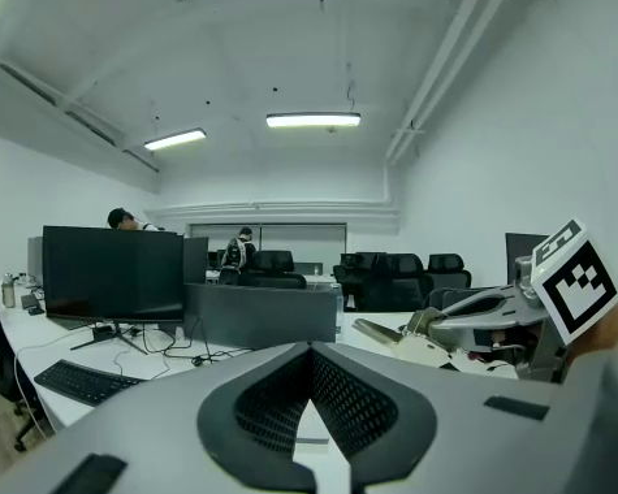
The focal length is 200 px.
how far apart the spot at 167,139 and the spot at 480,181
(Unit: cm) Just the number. 390.3
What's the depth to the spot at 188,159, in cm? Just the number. 371.7
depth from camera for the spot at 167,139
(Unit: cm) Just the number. 230.2
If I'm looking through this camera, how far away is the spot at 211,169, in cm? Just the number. 362.7
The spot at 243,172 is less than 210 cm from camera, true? no
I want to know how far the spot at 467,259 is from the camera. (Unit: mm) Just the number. 1693
